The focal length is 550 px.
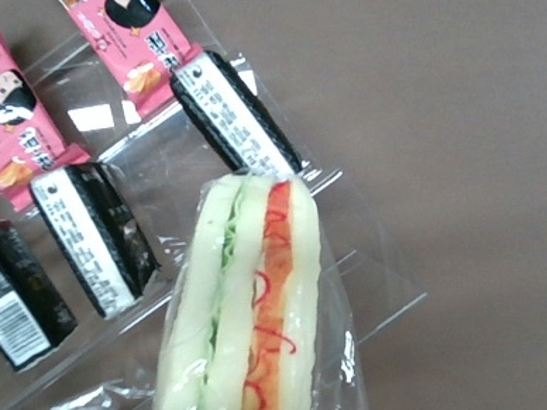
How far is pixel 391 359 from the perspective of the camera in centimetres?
41.1

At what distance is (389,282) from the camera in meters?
0.41

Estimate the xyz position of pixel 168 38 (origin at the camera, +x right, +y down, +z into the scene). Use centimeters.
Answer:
(-6.2, -9.8, 33.0)

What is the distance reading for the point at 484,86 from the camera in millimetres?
411

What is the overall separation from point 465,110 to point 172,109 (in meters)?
0.21

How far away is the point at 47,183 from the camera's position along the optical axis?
250 mm

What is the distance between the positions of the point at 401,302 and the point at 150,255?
205 millimetres

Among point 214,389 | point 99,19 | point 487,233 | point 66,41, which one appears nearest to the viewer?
point 214,389

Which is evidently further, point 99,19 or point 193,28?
point 193,28

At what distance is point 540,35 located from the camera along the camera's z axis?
41.4cm

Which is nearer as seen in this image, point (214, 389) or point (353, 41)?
point (214, 389)

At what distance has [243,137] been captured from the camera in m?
0.26

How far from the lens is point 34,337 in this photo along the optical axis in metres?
0.25

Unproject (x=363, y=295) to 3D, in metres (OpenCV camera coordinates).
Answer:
(0.067, 0.069, 0.408)

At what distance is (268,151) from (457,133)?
20.7 cm

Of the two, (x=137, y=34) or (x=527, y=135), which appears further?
(x=527, y=135)

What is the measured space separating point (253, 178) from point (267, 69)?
174 millimetres

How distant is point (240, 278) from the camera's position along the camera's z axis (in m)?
0.20

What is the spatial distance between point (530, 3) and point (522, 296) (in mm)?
217

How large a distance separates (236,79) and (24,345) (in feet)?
0.53

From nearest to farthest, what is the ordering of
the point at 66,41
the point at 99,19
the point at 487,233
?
1. the point at 99,19
2. the point at 66,41
3. the point at 487,233

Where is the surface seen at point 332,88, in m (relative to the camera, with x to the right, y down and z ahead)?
(0.042, -0.084, 0.403)

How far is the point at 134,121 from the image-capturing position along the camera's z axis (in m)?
0.39
